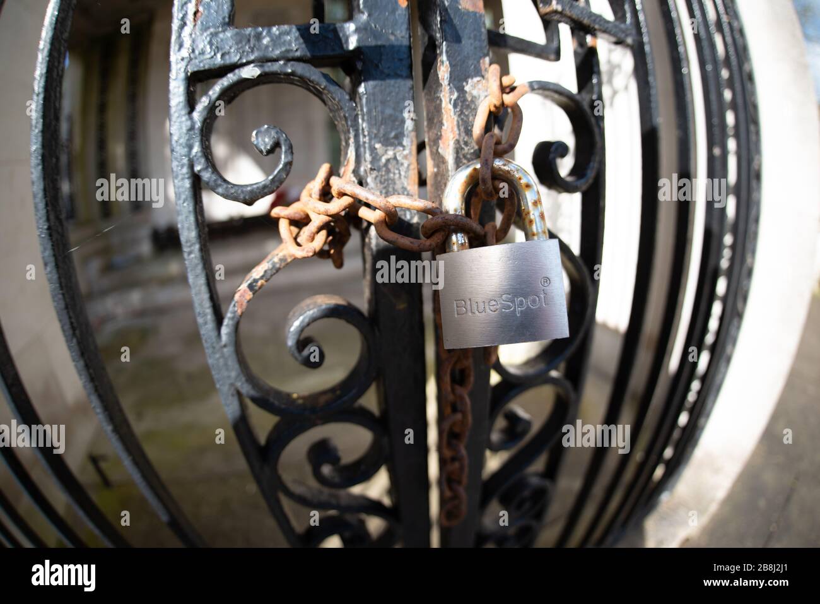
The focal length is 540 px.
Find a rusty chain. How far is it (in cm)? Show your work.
Position in the image: (366, 205)
Opposite edges: (441, 524), (491, 67)
Size in pixels = √((491 − 441)² + (524 − 67)²) = 460 px
Physical size ≈ 21.7 cm
Depth = focal length × physical size / size in pixels = 540 × 21.7 / 460 = 25.5 cm
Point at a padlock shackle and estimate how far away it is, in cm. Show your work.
Position in the image: (519, 191)
Opposite edges: (442, 197), (540, 200)
Size in pixels = √((540 − 442)² + (200 − 197)²) = 98 px
Physical size ≈ 4.5 cm
Depth = focal length × physical size / size in pixels = 540 × 4.5 / 98 = 24.8 cm
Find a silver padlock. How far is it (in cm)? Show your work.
Position in the image: (501, 272)
Opposite edges: (496, 158), (506, 343)
Size in pixels = √((506 − 496)² + (343 − 158)²) = 185 px
Physical size ≈ 8.3 cm
Depth = focal length × physical size / size in pixels = 540 × 8.3 / 185 = 24.2 cm
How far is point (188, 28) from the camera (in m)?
0.248
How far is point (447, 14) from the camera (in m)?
0.262
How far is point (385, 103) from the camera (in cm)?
26.1
